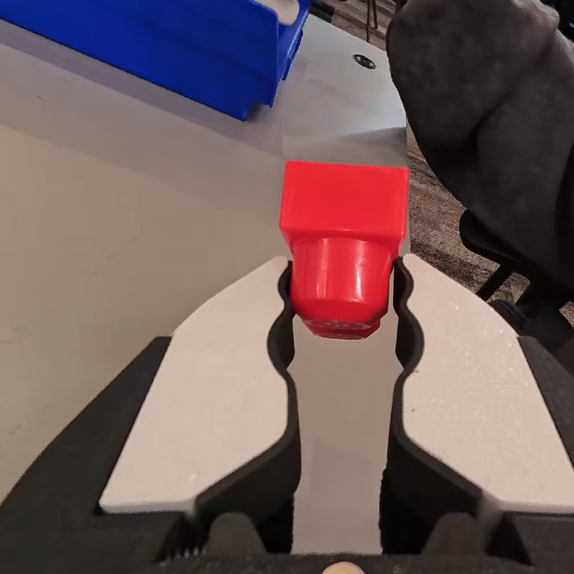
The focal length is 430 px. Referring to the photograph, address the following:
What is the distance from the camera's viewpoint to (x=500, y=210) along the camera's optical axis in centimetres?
40.7

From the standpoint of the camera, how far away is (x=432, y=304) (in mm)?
98

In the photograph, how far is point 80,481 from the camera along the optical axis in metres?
0.07

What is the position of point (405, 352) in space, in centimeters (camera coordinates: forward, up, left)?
(10.0, -1.6, -3.0)

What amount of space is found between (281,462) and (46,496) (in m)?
0.03

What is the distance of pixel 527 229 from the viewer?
0.40m

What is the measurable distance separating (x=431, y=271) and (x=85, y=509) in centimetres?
8.8

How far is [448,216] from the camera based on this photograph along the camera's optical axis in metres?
1.75

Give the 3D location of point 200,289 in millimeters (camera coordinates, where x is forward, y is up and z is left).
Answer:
(280, -1, 50)

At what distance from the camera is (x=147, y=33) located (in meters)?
0.36

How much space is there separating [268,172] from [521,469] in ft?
1.12

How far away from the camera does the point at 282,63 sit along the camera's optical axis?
0.40 meters

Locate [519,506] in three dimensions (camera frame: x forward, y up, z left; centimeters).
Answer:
(5.7, -3.1, -3.4)

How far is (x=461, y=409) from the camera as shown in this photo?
7.2cm

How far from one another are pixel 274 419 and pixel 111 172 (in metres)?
0.29

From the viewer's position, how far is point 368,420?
0.837ft
